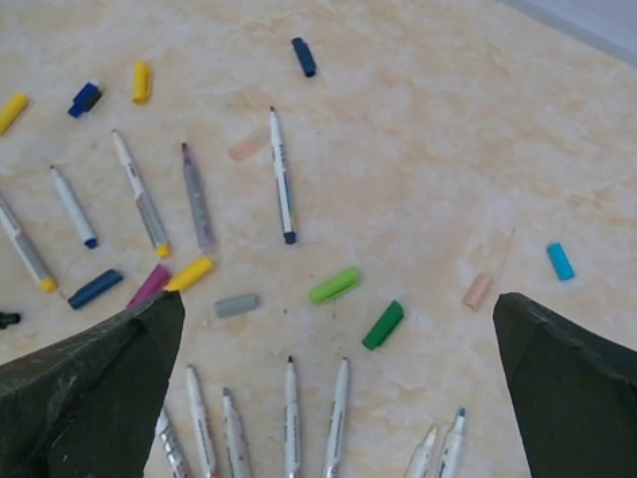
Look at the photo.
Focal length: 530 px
Prompt: The point at column 498, row 26: less than 1 m from camera? Reply YES or NO.
Response: YES

Prompt: If I'm looking through this camera, how far away is the point at column 317, row 466? Report lengths in metres. No need to be exact.
Response: 0.38

Prompt: What's the straight distance from the point at column 313, row 248 over to the point at column 314, row 123? Report lengths in metres. No need to be exact.
Response: 0.12

Prompt: In this picture, how far from the camera is the point at column 313, row 248? Report lengths in metres. No need to be exact.
Response: 0.44

Prompt: Between the point at column 314, row 123 and the point at column 568, row 309, which is at greater depth?
Response: point at column 314, row 123

